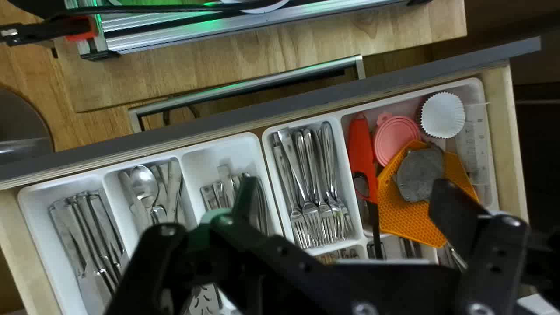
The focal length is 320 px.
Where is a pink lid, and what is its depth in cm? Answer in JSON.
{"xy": [397, 136], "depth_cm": 54.0}
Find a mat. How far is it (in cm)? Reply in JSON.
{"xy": [409, 223], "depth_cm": 54.1}
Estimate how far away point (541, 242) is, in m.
0.113
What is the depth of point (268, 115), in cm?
42.9
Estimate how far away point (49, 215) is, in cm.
51.2
